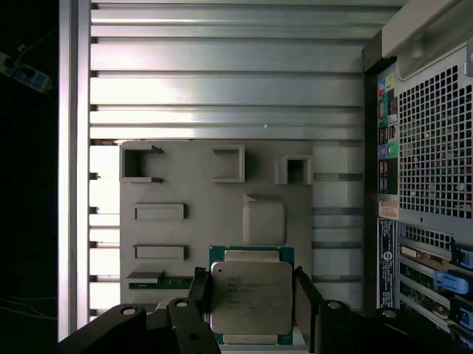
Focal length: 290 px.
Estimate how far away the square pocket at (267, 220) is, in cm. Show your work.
Actual span ≈ 2.8 cm
Edge pixels: (242, 220), (285, 220)
Span in pixels = 285 − 242 = 43 px
Depth = focal length × actual span / span in pixels = 290 × 2.8 / 43 = 18.9 cm
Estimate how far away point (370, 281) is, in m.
0.322
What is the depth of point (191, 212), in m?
0.330
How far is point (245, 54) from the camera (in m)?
0.337
